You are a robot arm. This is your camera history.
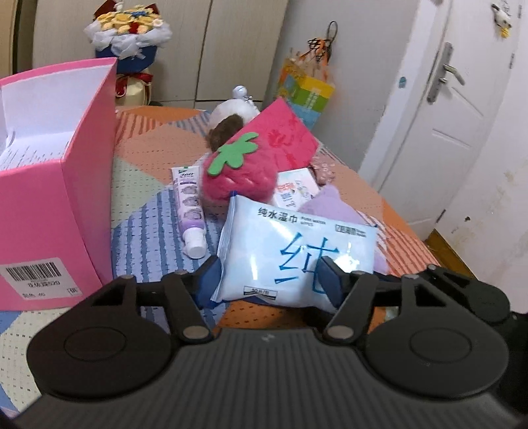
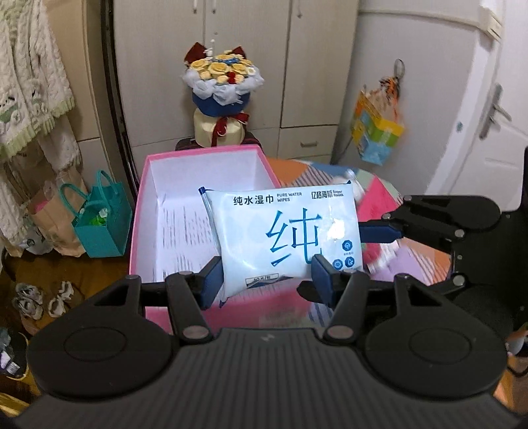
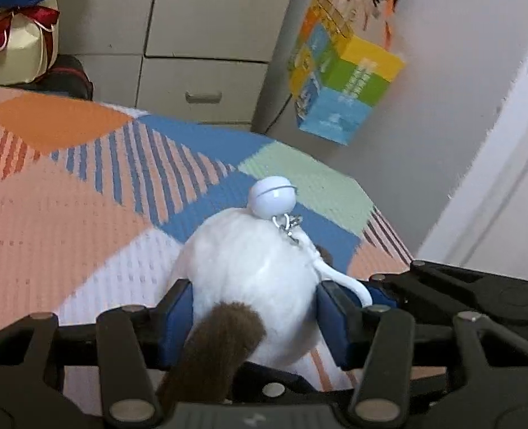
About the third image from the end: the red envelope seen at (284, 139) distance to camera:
288 millimetres.
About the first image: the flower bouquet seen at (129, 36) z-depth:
456 millimetres.
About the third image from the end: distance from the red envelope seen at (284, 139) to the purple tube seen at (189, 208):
146 millimetres.
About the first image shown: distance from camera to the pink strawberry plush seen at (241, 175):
179 millimetres.
